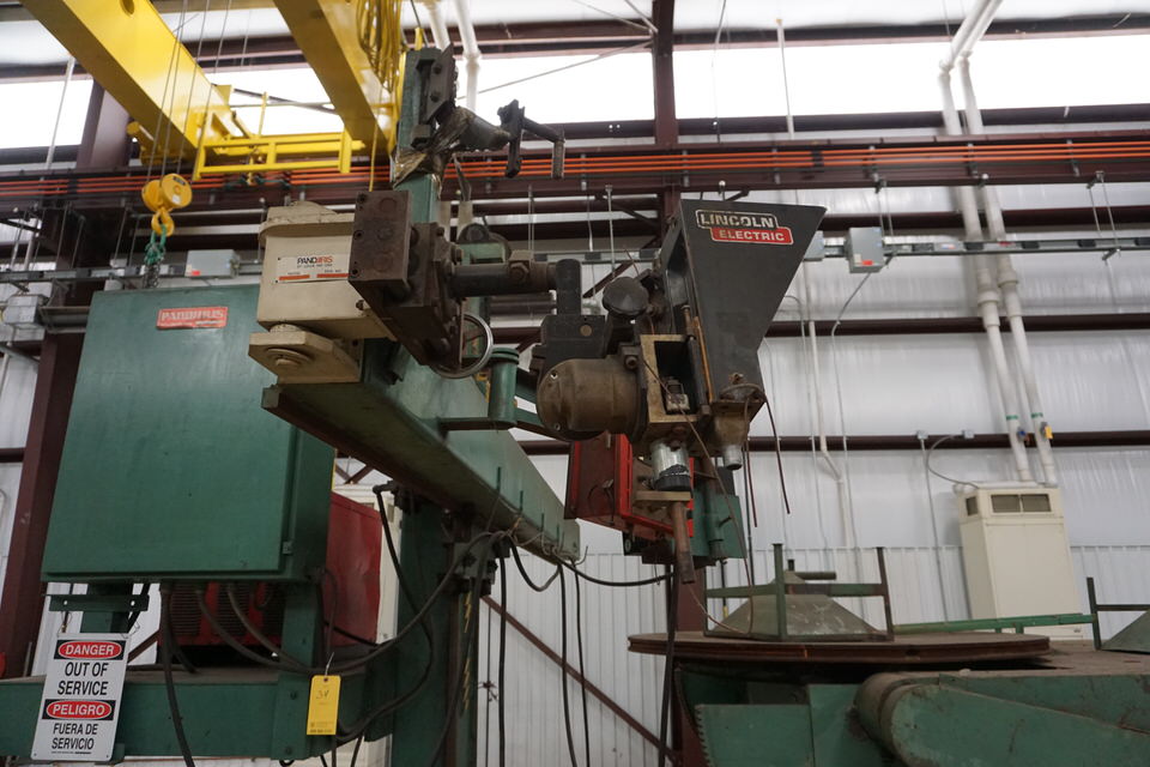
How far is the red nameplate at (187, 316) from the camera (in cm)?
245.8
